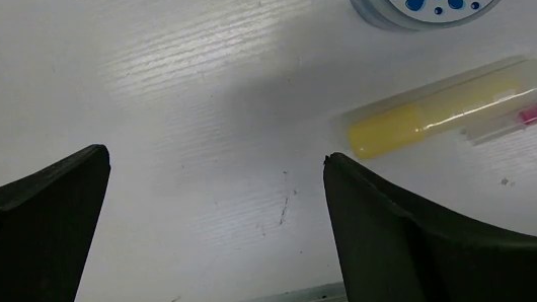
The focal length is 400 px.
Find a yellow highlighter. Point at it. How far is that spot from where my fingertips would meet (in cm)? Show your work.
Where the fingertips would meet: pixel (213, 157), depth ≈ 14.9 cm
Yellow highlighter: pixel (506, 89), depth ≈ 23.6 cm
Forward = object depth - fingertip depth = 23.6 - 14.9 = 8.7 cm
Right of the fingertips ≈ 17.1 cm
Down from the fingertips ≈ -3.1 cm
Straight-line distance = sqrt(forward^2 + right^2 + down^2) = sqrt(8.7^2 + 17.1^2 + (-3.1)^2) = 19.4 cm
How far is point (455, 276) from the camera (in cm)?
6.3
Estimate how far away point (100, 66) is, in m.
0.276
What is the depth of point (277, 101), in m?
0.262
